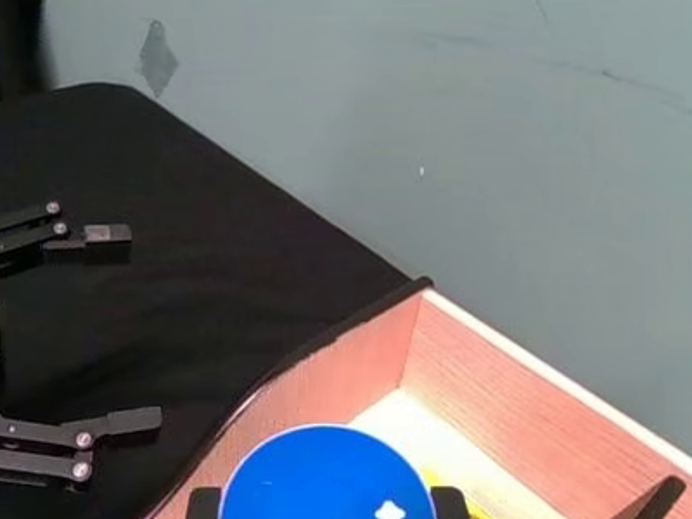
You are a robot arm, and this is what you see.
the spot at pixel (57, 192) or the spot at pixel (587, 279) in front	the spot at pixel (587, 279)
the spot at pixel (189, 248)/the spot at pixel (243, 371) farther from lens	the spot at pixel (189, 248)
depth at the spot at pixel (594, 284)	40.4 cm
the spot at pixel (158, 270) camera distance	47.6 cm
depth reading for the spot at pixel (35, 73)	86.1 cm
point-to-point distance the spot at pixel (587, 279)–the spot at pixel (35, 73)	75.0 cm
